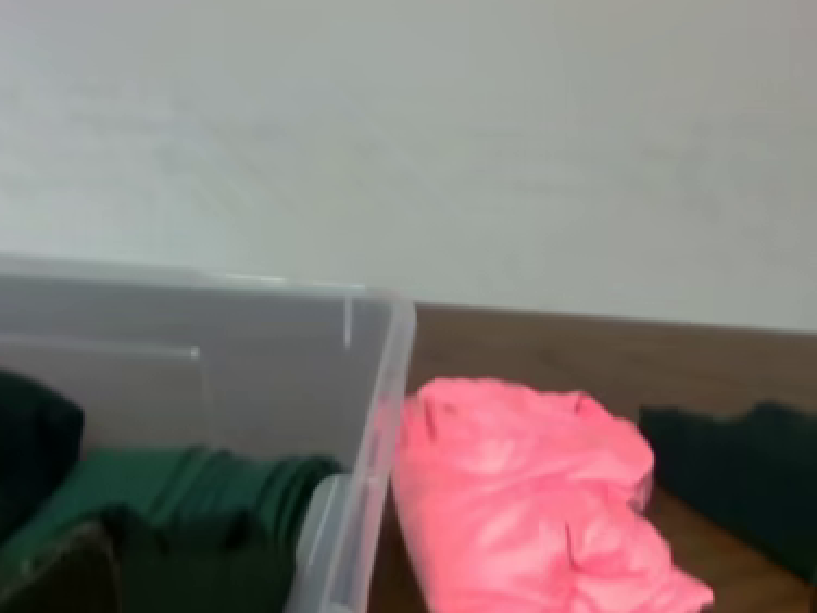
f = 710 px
[request] which way to slide the cloth seen at 781,472 so it lines up with the gripper, left or right in the photo?
[reply] left
[request] Would a 0.11 m advance along the gripper axis leave the fingertips short of the level of the cloth seen at 781,472?
[reply] Yes.
